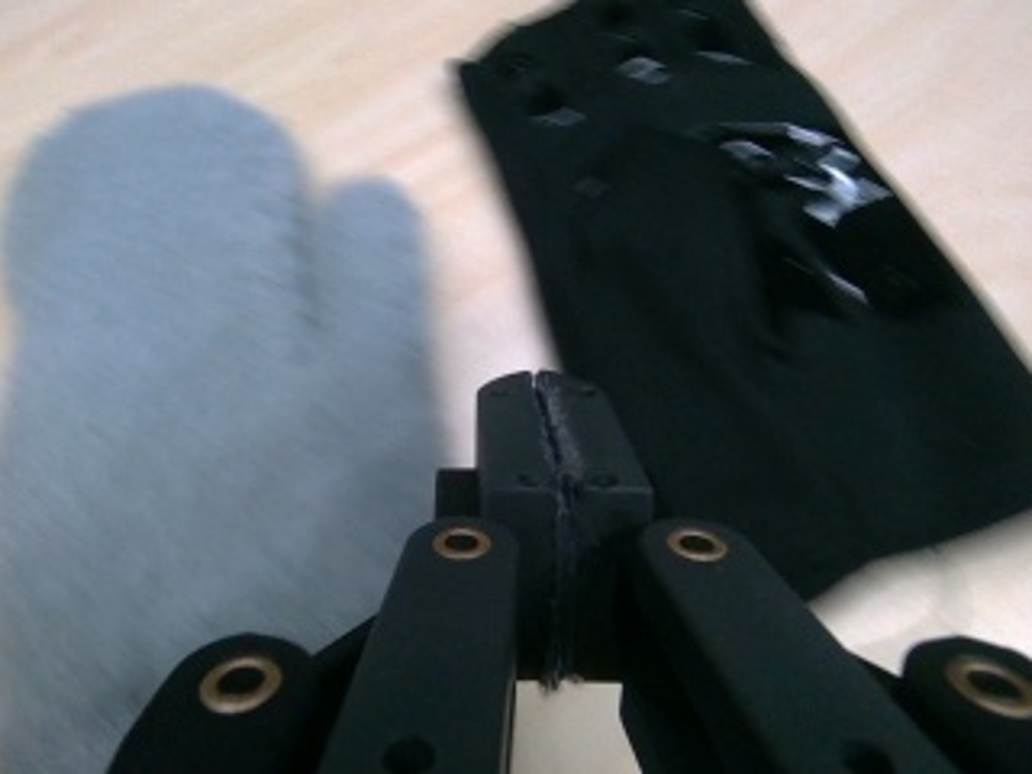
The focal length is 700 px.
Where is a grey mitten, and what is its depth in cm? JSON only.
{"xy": [214, 462], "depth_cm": 16.5}
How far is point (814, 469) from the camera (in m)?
0.15
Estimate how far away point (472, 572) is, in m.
0.07
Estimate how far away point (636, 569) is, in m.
0.07
